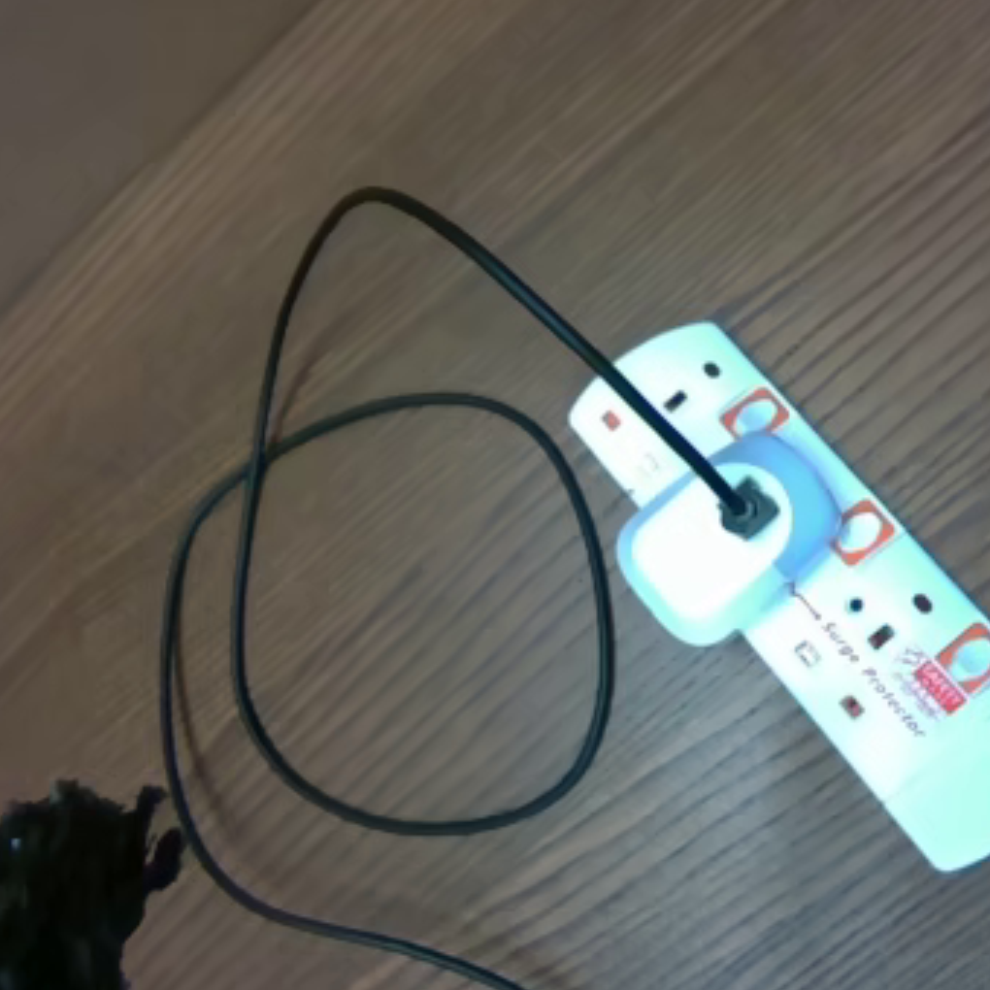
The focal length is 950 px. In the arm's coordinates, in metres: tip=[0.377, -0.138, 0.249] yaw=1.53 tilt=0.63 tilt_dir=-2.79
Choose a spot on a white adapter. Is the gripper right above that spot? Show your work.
White adapter: pixel (947, 723)
Going straight down, the gripper lands at: (790, 701)
Error right in the image ~ 0.049 m
Error up in the image ~ -0.006 m
Image right, in the arm's axes = (cos(yaw), sin(yaw)) = (cos(1.53), sin(1.53)) = (0.041, 0.999)
Image up, in the arm's axes = (-sin(yaw), cos(yaw)) = (-0.999, 0.041)
Move = error right * image right + error up * image up = 0.049 * (0.041, 0.999) + (-0.006) * (-0.999, 0.041) = (0.008, 0.049) m
Goal = tip + move = (0.377, -0.138) + (0.008, 0.049) = (0.385, -0.089) m
Distance to move = sqrt(0.008**2 + 0.049**2) = 0.050 m
Lined up (within 0.02 m)? 0.050 >= 0.02, so no
